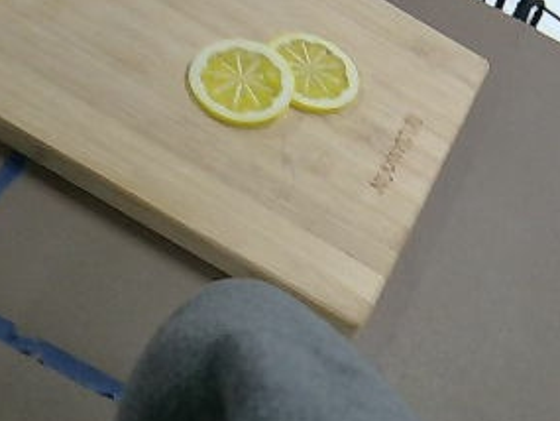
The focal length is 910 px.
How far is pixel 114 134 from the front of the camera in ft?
1.47

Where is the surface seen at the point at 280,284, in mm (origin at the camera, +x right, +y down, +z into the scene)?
(0, 35, 429)

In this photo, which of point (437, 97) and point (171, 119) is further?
point (437, 97)

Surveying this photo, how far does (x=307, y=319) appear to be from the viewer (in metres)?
0.20

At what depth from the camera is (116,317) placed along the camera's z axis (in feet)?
1.33

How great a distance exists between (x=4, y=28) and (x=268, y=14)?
0.499 feet

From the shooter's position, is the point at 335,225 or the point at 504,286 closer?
the point at 335,225

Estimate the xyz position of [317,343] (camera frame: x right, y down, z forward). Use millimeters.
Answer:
(8, 27, 186)

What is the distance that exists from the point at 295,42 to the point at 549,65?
20.0cm

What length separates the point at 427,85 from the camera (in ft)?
1.79

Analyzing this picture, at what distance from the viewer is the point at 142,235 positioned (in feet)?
1.43

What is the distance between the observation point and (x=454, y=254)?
0.49 meters

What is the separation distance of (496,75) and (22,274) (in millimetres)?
342

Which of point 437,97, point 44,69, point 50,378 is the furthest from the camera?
point 437,97

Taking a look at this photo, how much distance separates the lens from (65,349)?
0.39m

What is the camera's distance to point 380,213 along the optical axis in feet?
1.54

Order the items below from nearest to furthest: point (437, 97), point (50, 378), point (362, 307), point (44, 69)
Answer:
point (50, 378)
point (362, 307)
point (44, 69)
point (437, 97)

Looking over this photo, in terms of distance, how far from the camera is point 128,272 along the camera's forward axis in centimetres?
42.1

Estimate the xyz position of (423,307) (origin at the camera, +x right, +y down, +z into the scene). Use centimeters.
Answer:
(7.3, 5.0, 46.1)

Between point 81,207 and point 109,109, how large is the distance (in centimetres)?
5.5

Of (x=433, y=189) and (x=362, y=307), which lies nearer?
(x=362, y=307)

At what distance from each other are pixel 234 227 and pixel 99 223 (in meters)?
0.06

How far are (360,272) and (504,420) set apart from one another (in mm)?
100
